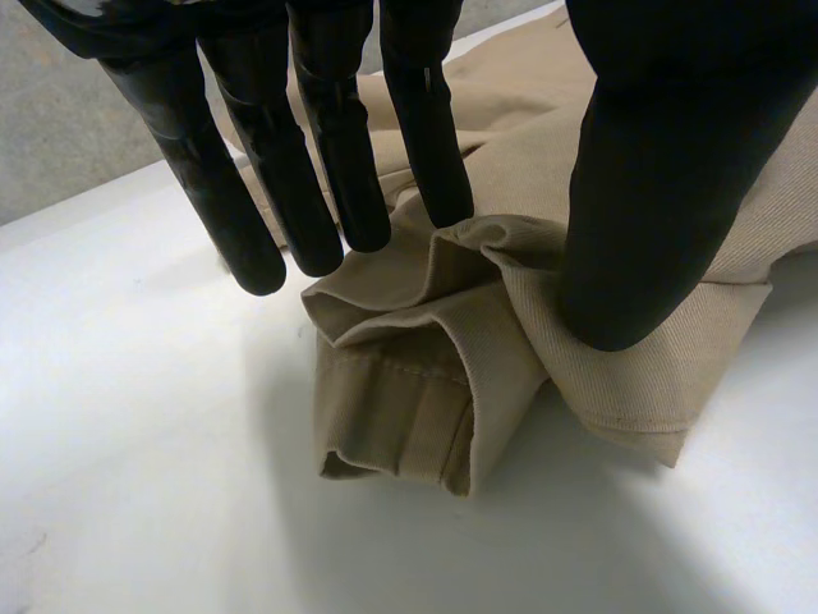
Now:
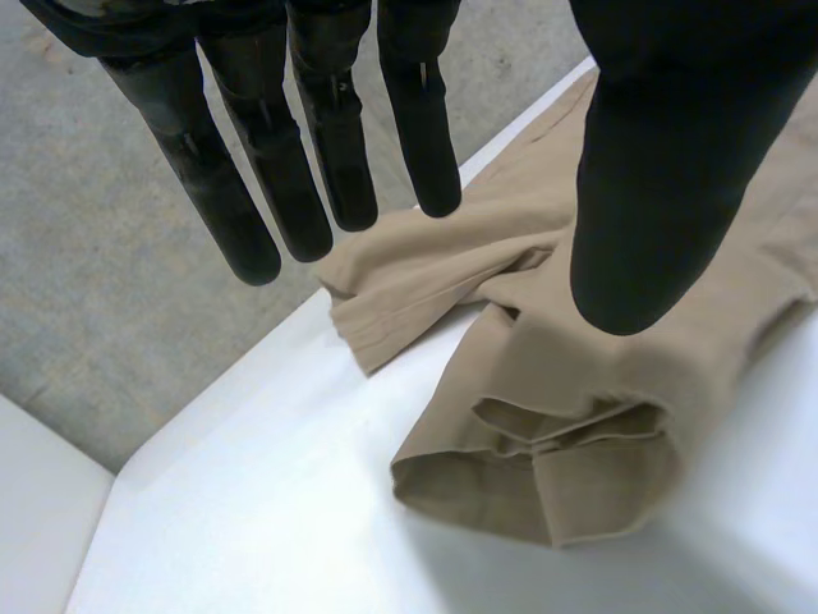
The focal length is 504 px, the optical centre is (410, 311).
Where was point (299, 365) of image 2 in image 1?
[133, 208]
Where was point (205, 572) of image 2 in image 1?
out of view
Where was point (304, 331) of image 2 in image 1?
[162, 177]
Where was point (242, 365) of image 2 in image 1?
[93, 192]
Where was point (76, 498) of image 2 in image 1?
out of view
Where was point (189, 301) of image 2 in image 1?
[47, 101]
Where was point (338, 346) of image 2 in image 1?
[175, 199]
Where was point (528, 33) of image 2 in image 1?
out of view
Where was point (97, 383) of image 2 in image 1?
out of view
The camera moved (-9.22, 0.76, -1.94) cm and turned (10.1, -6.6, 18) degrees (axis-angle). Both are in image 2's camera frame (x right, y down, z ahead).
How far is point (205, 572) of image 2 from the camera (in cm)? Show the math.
Match in image 1: out of view, so can't triangulate
Estimated depth ≈ 32.7 cm
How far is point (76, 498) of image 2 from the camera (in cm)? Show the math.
Match in image 1: out of view, so can't triangulate
Estimated depth ≈ 55.6 cm
